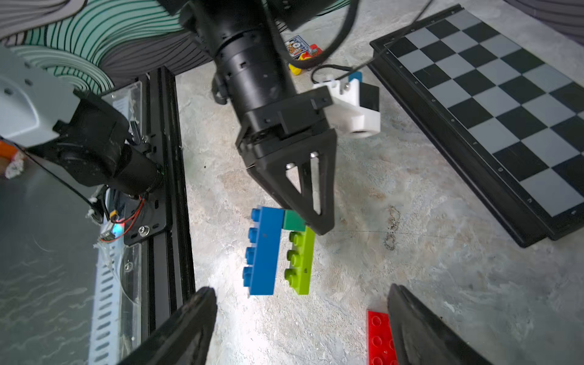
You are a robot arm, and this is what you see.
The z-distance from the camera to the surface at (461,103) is 28.7 cm.
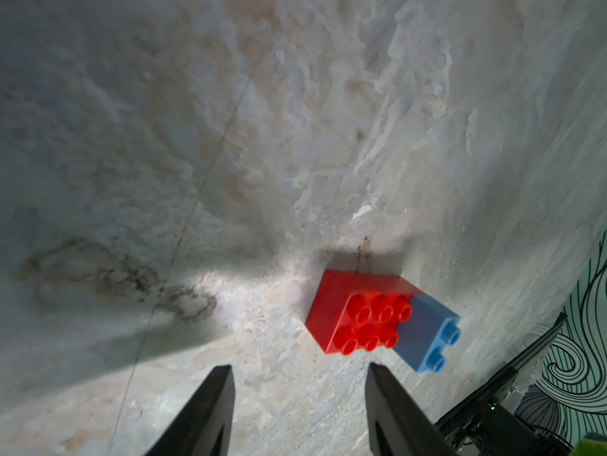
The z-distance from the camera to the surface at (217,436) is 7.9 cm.
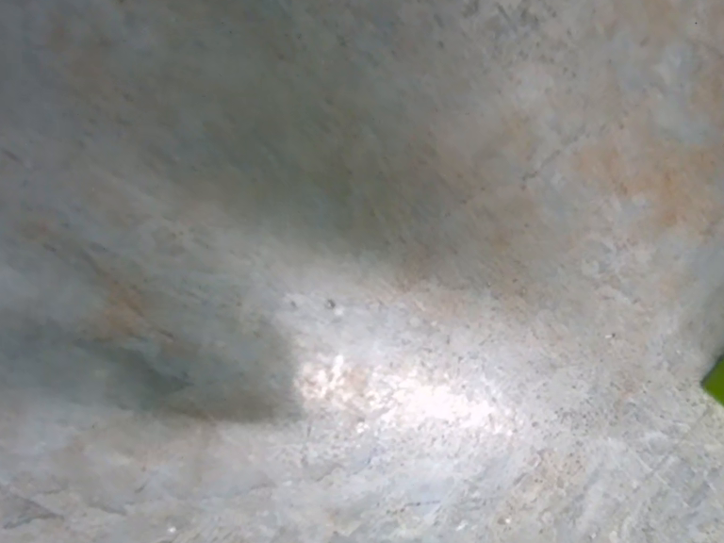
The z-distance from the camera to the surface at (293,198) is 11.1 cm.
